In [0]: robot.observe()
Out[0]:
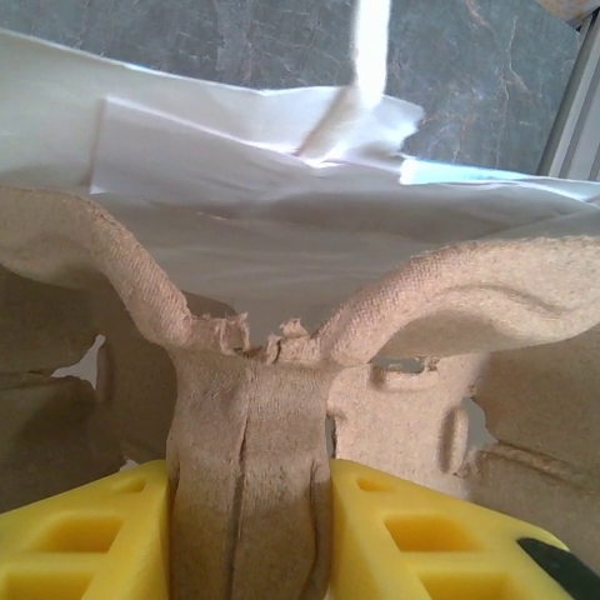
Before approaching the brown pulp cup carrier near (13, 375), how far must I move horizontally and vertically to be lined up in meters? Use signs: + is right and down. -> -0.059, -0.002
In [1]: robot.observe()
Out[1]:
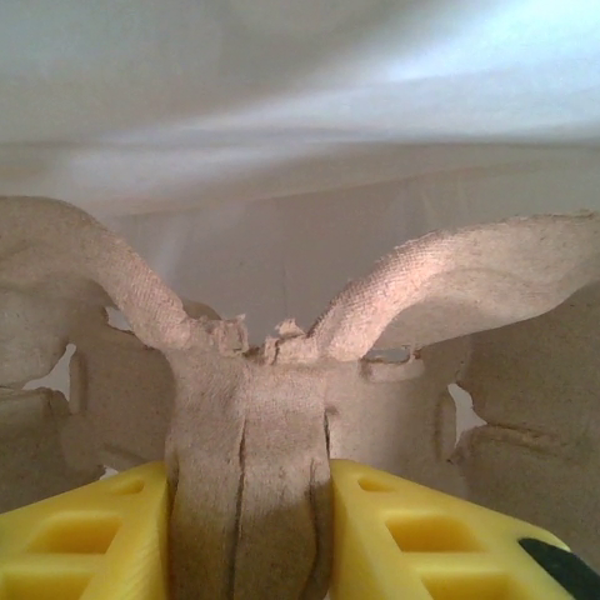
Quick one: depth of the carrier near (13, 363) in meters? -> 0.125
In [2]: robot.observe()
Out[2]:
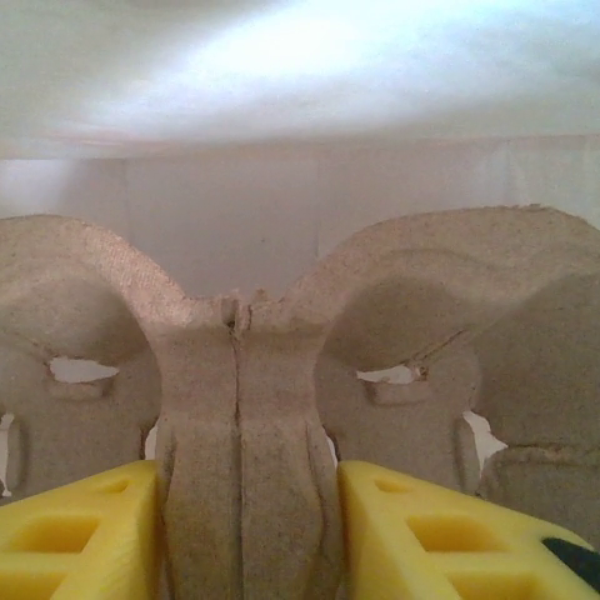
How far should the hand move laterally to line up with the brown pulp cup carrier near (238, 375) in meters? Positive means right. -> -0.002
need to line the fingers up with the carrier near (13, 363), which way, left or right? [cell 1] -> left
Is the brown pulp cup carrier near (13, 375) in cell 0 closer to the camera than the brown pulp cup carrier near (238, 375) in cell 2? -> no
